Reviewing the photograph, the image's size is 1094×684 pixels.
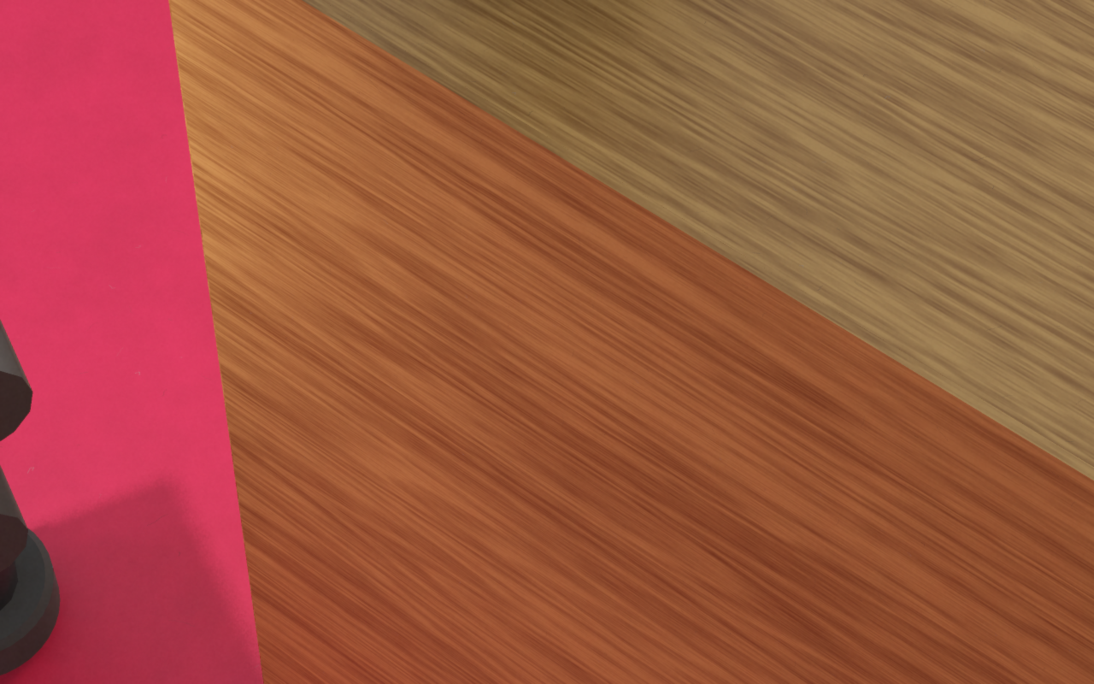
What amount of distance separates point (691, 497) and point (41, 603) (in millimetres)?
567

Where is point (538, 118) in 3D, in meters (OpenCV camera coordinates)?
(-0.003, -0.070, 0.731)

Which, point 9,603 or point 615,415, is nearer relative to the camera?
point 615,415

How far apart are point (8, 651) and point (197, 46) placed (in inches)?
21.71

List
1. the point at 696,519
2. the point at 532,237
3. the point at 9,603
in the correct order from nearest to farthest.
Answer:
the point at 532,237
the point at 696,519
the point at 9,603

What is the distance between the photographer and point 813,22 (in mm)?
758

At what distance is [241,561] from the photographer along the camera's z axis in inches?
52.45

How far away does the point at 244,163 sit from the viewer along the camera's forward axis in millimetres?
859

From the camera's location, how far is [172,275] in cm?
144.0

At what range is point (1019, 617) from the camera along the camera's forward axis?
74.2 centimetres

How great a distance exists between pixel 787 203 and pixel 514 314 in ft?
0.430

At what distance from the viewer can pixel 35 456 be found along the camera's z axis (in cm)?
136.5

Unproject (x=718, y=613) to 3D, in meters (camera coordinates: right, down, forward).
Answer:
(0.064, 0.102, 0.871)

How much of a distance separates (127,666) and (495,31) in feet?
2.130

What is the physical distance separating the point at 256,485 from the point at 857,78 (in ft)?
1.414

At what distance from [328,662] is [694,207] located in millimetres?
534

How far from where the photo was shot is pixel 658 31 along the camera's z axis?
75.3cm

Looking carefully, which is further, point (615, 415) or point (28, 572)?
point (28, 572)

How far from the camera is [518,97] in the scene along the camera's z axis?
73.5 cm

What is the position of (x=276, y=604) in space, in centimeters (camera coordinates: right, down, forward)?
(-13.7, 13.3, 117.0)

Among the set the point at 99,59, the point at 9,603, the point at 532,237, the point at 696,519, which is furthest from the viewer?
the point at 99,59

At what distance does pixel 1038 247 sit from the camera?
711 mm

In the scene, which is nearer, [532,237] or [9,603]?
[532,237]
